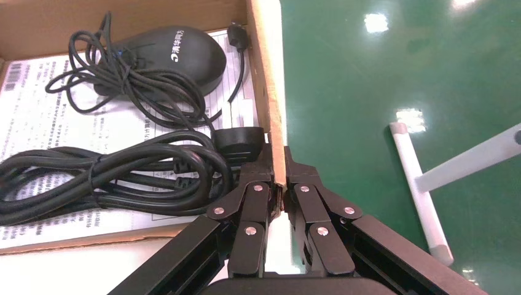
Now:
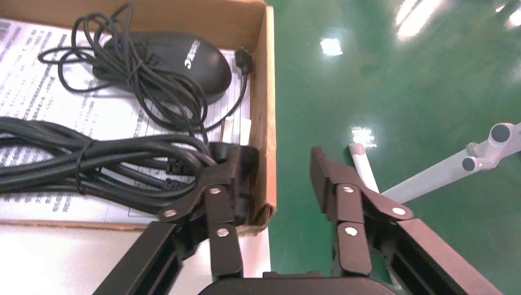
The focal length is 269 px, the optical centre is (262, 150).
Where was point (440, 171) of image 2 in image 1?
[490, 147]
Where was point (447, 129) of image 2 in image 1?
[509, 106]
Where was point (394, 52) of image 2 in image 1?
[448, 23]
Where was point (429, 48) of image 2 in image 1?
[492, 15]
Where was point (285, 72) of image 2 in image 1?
[325, 51]
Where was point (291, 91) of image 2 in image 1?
[330, 70]
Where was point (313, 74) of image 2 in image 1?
[354, 51]
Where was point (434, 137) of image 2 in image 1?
[492, 115]
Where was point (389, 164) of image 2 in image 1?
[436, 144]
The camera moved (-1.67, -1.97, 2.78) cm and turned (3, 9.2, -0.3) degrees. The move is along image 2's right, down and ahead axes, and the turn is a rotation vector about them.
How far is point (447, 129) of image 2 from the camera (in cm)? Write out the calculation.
Same point in image 1: (509, 106)
Lens distortion: small
Without the rotation = (509, 106) rotated by (-3, -9.2, 0.3) degrees = (438, 126)
Shift in x = 438 − 447 = -9 px, too small to triangulate
Depth by eye ≈ 111.6 cm
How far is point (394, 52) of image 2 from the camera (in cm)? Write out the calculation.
Same point in image 1: (448, 23)
Lens distortion: small
Without the rotation = (448, 23) rotated by (-3, -9.2, 0.3) degrees = (388, 51)
Shift in x = 388 − 394 = -6 px, too small to triangulate
Depth by eye ≈ 123.0 cm
